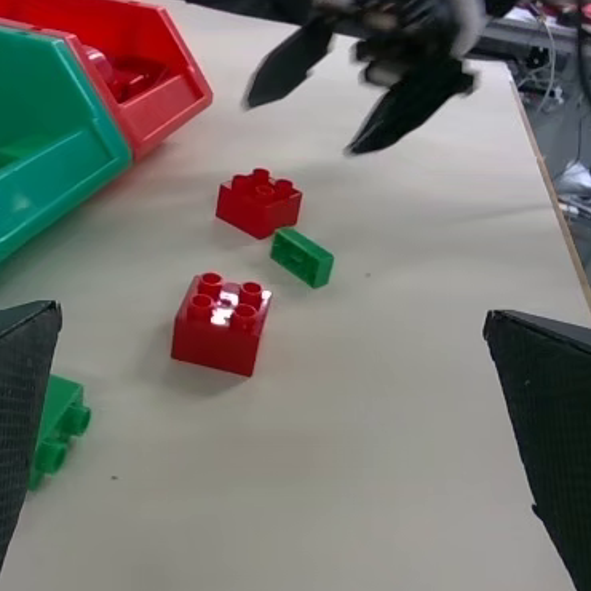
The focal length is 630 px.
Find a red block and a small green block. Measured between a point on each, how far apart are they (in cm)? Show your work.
Red block: pixel (221, 317), depth ≈ 22.4 cm
Small green block: pixel (64, 412), depth ≈ 18.1 cm
Difference in the image plane ≈ 5.1 cm
Depth difference = 22.4 − 18.1 = 4.3 cm
Straight-line distance = √(difference in the image plane² + depth difference²) = √(5.1² + 4.3²) = 6.7 cm
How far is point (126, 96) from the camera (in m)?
0.342
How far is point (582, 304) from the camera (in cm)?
30.1
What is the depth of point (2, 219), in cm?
22.5
